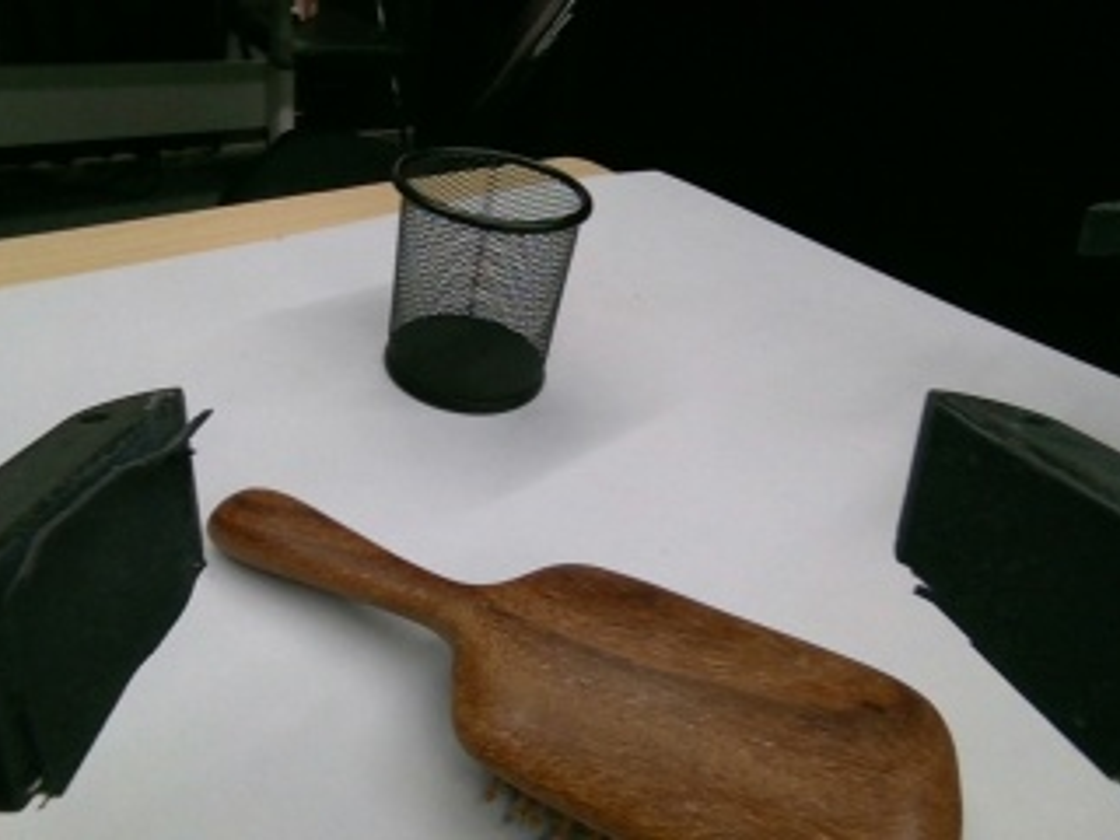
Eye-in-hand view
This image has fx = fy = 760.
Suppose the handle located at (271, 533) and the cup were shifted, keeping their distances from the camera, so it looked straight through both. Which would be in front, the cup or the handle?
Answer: the handle
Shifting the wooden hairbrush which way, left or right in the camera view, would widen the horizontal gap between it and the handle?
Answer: right
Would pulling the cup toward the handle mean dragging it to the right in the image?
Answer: no
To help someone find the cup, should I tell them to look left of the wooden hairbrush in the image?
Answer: yes
